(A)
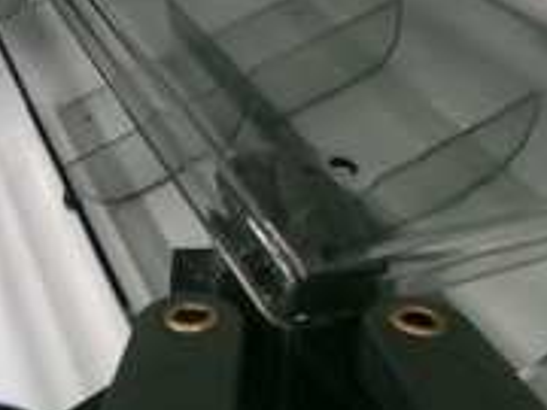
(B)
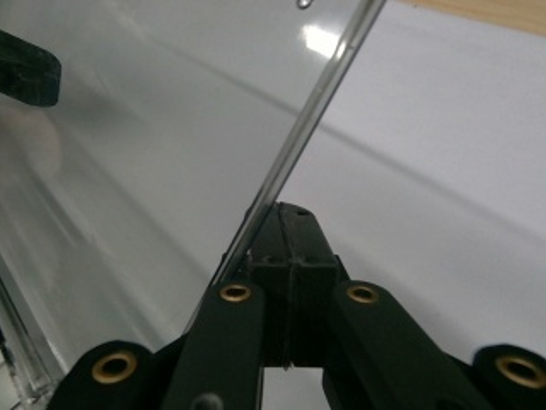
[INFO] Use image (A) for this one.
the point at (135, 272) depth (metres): 0.190
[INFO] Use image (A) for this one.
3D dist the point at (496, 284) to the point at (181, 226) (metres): 0.088
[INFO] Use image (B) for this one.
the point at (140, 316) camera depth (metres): 0.148
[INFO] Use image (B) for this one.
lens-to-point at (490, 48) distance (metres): 0.229
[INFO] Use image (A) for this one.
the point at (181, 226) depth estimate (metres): 0.199
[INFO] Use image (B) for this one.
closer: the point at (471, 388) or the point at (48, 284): point at (471, 388)
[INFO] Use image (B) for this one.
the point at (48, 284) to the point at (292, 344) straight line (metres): 0.136
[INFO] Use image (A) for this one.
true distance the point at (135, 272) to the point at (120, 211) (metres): 0.026
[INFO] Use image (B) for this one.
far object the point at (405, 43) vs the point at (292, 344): point at (405, 43)
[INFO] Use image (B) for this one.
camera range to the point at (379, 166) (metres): 0.183
